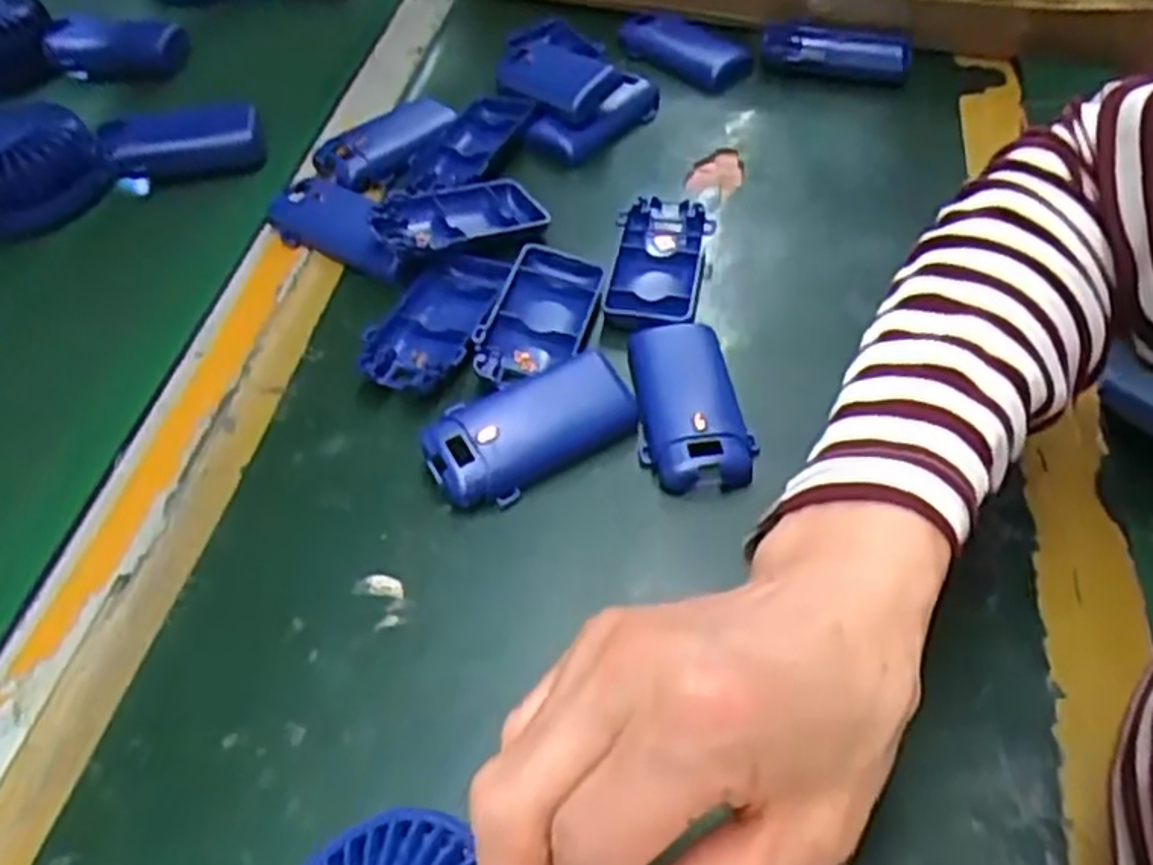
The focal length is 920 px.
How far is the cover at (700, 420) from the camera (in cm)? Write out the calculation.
Opposite edges: (683, 323), (683, 494)
Actual size ≈ 7.7 cm
Apparent size = 494 − 323 = 171 px
Distance from the camera = focal length × actual size ÷ apparent size = 920 × 7.7 ÷ 171 = 41.4 cm
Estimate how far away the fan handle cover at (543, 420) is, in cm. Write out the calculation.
Opposite edges: (435, 483), (620, 376)
Actual size ≈ 9.5 cm
Apparent size = √((620 − 435)² + (483 − 376)²) = 214 px
Distance from the camera = focal length × actual size ÷ apparent size = 920 × 9.5 ÷ 214 = 40.8 cm
